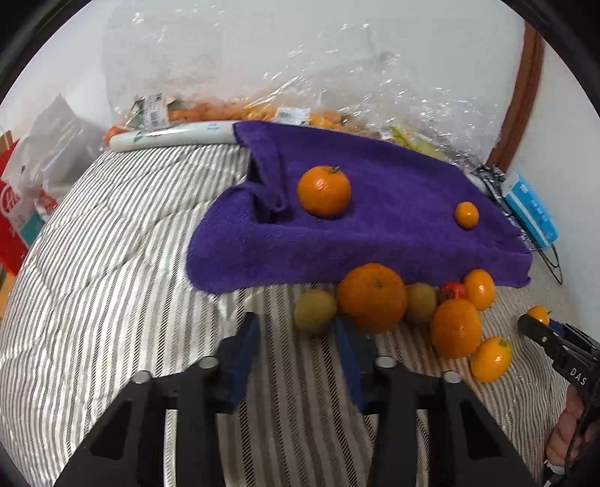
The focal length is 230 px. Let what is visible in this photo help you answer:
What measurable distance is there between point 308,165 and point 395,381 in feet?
0.781

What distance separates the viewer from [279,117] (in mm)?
308

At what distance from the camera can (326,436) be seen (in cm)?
9.0

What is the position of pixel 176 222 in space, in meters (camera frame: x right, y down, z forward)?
(-0.099, -0.031, 0.171)

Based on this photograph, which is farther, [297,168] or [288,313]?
[297,168]

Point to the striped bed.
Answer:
(94,262)

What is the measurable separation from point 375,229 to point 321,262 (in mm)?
82

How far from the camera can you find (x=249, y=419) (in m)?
0.092

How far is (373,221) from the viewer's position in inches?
7.86

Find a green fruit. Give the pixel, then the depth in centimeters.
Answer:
(314, 311), 11.8 centimeters

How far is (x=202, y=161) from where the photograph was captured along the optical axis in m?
0.241

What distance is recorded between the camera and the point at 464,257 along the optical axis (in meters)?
0.148

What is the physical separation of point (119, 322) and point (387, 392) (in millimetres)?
147

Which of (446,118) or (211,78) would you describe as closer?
(211,78)

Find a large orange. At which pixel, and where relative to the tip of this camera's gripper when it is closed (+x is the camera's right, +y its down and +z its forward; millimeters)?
(371, 298), offset (40, -15, -14)

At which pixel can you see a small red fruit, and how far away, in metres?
[452, 291], 0.141 metres

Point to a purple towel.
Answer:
(375,232)

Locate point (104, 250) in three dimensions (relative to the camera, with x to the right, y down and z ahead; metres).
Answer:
(-0.156, -0.008, 0.140)

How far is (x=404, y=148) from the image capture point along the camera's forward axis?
28.2cm

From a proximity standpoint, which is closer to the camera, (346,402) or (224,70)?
(346,402)

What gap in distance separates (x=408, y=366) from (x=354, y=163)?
24.6 centimetres

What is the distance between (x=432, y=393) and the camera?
60mm
